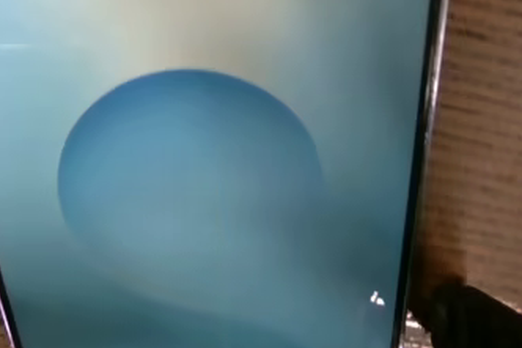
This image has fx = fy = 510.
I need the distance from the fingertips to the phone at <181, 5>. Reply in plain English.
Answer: Close to 5.7 cm.
